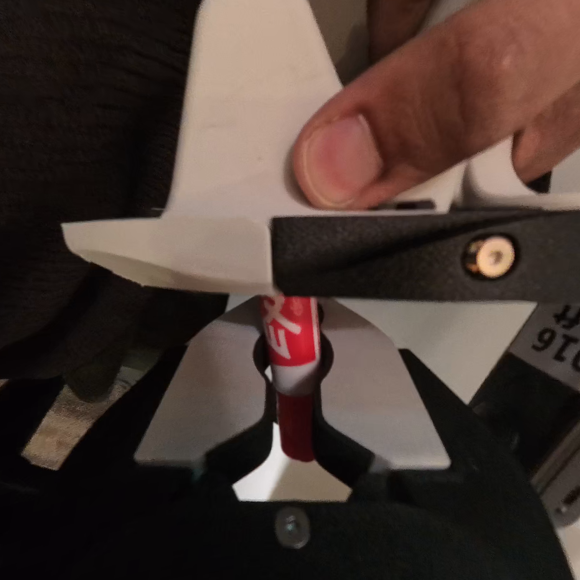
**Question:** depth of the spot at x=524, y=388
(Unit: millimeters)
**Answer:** 107 millimeters

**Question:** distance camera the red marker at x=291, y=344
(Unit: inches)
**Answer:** 3.6 inches

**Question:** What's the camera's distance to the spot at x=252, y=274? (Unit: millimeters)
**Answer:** 63 millimeters

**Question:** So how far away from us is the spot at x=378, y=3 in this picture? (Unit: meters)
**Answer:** 0.086 meters

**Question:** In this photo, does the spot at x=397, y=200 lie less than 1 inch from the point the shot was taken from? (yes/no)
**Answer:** No

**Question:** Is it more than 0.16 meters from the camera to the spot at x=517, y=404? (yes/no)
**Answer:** No

